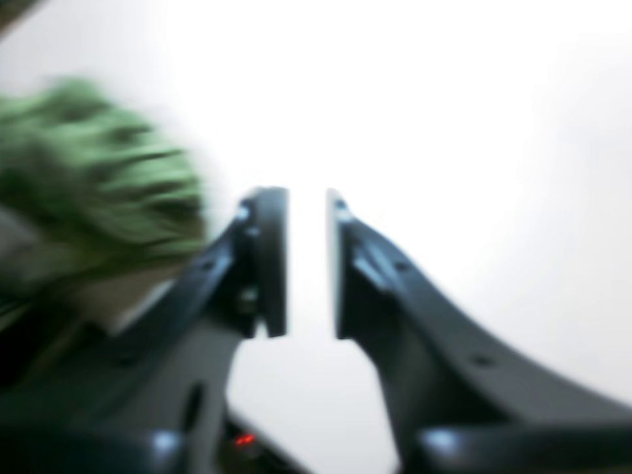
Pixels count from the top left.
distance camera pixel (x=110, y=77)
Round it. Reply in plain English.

About 0.34 m.

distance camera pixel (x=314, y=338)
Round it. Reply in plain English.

About 0.22 m.

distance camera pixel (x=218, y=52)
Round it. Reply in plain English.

About 0.35 m.

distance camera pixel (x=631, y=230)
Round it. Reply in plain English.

About 0.23 m.

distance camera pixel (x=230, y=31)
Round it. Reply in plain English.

About 0.36 m.

